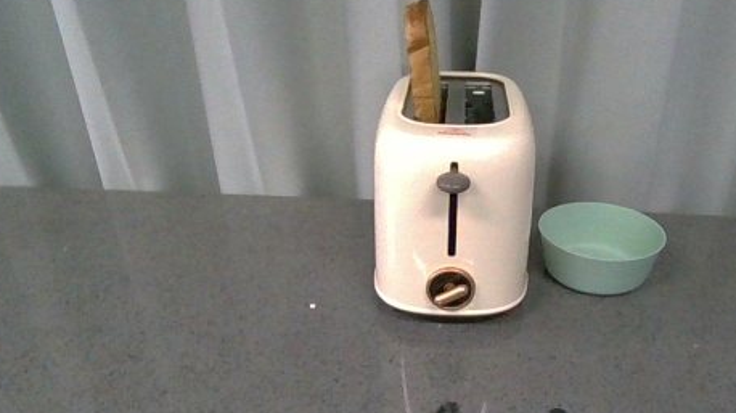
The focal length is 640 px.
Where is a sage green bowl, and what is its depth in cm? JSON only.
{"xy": [593, 261], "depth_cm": 56.4}
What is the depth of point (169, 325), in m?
0.551
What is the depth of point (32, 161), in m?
0.791
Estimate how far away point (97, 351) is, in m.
0.519
